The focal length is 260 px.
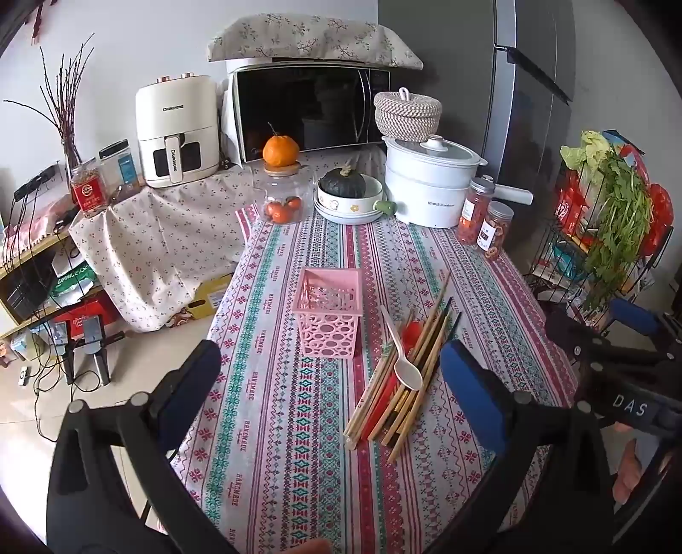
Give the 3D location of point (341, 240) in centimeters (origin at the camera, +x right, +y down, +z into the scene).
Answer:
(2.5, -5.8, 54.5)

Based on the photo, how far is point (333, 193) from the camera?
0.553 m

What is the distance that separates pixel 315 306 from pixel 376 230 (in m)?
0.297

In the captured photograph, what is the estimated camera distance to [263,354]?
0.343m

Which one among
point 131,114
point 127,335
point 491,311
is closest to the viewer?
point 491,311

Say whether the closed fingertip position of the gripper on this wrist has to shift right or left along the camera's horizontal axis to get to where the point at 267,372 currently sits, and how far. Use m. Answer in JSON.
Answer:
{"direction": "left", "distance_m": 0.081}

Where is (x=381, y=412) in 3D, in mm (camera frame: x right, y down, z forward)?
(62, 172, 275)

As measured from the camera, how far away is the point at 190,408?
0.073 meters

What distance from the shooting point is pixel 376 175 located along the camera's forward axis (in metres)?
0.850

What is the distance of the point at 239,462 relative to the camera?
0.223 metres

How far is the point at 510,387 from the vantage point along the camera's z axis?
27.7 cm

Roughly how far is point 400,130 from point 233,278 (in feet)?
1.588

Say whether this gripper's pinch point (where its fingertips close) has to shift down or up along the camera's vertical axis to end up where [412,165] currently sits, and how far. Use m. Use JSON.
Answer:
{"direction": "up", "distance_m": 0.249}

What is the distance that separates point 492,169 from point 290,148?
57.4 centimetres

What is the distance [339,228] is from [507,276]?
1.256ft

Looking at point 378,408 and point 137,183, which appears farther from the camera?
point 137,183

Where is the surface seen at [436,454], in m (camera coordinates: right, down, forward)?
(0.123, 0.213, 0.225)

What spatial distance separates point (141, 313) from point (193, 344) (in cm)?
18.8

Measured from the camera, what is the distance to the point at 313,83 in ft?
1.798

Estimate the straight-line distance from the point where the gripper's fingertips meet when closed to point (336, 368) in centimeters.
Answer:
22.1

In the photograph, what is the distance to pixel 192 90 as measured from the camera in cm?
46.8

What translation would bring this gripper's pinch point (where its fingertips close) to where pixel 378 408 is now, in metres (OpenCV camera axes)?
(0.059, 0.133, 0.148)

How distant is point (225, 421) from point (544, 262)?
2.622 feet

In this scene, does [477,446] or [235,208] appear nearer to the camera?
[477,446]

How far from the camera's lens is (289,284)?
0.446 metres

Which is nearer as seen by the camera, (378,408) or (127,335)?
(378,408)

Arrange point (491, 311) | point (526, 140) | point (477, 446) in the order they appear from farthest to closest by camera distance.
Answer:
point (526, 140), point (491, 311), point (477, 446)
